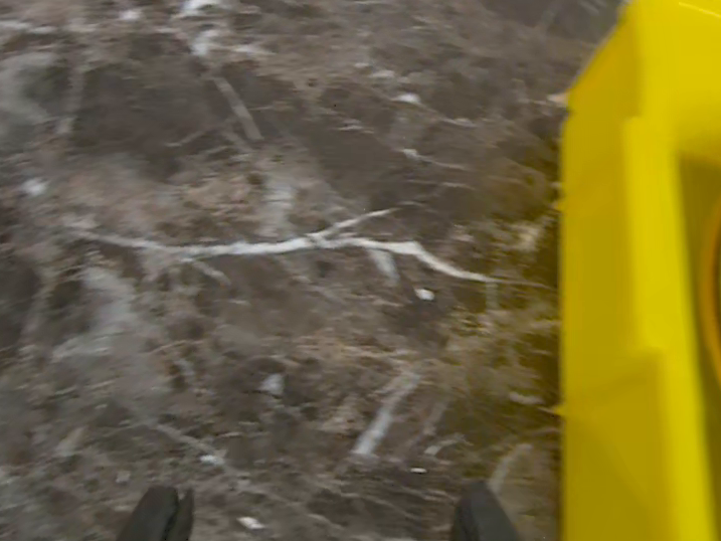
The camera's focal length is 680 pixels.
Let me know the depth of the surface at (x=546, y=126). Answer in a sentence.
Measured from the camera, the surface at (x=546, y=126) is 38.7 centimetres away.
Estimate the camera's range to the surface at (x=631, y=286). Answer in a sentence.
The distance from the camera to the surface at (x=631, y=286) is 25.0 centimetres.
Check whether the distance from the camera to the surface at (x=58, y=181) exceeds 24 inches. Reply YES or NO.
NO.
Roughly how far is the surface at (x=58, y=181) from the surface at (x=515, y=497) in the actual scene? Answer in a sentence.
The straight-line distance between the surface at (x=58, y=181) and the surface at (x=515, y=497) is 24.2 centimetres.
